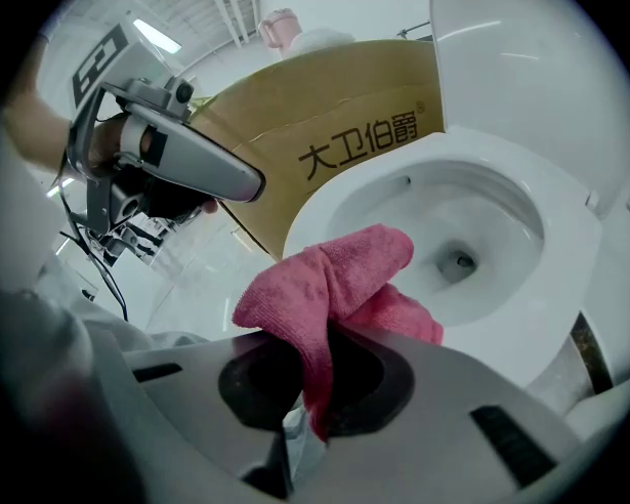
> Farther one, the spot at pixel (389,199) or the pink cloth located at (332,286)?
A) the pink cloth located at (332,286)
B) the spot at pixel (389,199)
B
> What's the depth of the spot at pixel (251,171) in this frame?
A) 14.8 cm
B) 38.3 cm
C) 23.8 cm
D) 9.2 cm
D
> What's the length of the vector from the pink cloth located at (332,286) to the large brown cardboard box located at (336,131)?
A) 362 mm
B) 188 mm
A
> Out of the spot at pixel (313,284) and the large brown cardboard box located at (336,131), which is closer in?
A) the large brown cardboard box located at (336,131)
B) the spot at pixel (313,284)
B
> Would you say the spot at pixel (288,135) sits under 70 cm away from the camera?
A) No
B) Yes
B
